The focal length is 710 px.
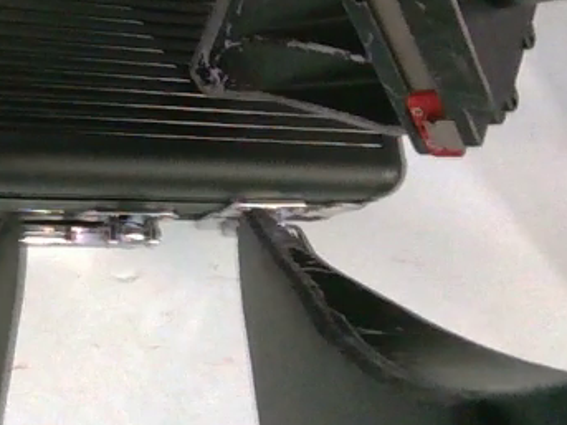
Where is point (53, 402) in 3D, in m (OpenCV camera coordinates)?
(-0.084, 0.070, 0.257)

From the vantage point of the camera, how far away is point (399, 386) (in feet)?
0.210

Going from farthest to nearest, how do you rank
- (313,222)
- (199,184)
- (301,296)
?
(313,222), (199,184), (301,296)

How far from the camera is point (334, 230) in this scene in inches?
13.01

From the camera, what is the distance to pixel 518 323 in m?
0.370

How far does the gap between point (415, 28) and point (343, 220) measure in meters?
0.196

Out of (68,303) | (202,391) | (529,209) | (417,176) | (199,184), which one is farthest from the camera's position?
(529,209)

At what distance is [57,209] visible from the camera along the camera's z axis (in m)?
0.228

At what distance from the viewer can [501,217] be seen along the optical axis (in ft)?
1.244

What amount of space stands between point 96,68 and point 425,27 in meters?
0.114

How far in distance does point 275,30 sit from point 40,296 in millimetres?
139

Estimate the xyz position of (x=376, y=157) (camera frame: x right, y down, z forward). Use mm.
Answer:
(31, -20, 263)

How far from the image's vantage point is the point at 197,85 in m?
0.226

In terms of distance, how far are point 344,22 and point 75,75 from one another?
8.5 cm

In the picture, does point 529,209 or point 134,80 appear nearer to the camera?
point 134,80

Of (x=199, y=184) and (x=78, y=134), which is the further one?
(x=199, y=184)

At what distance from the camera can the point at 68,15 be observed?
215mm

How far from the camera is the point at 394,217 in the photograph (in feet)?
1.141

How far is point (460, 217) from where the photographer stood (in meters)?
0.367

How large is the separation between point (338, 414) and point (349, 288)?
2.7cm

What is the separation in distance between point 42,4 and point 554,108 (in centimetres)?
29.7

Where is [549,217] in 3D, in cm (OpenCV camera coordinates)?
(13.1, 0.1, 39.5)

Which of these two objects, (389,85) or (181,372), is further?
(181,372)
